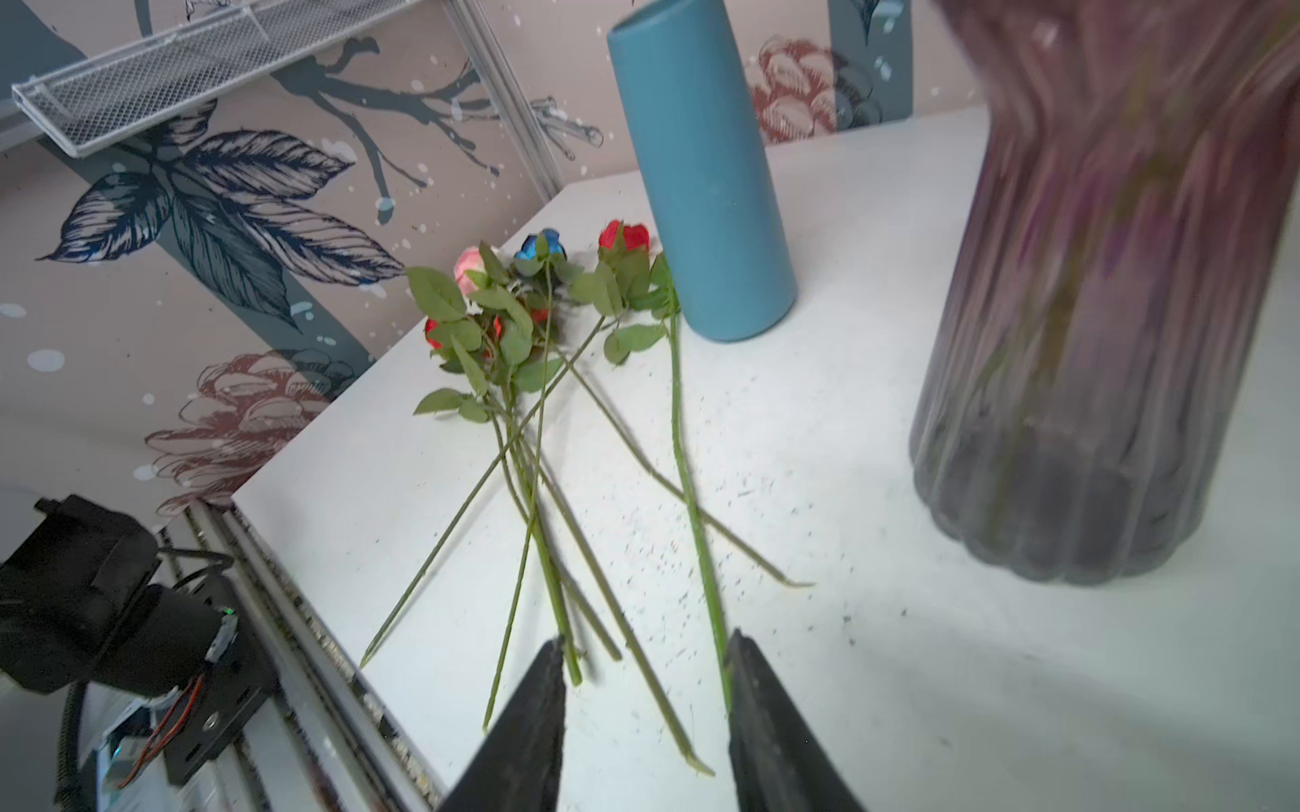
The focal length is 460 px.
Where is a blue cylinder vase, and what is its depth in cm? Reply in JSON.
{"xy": [674, 55], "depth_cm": 25.7}
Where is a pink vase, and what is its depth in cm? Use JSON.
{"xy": [1139, 176], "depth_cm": 10.4}
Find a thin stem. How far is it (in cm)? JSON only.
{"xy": [562, 505], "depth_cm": 33.3}
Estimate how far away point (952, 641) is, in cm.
19.9
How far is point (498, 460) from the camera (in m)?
0.382
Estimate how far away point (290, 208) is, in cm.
62.6
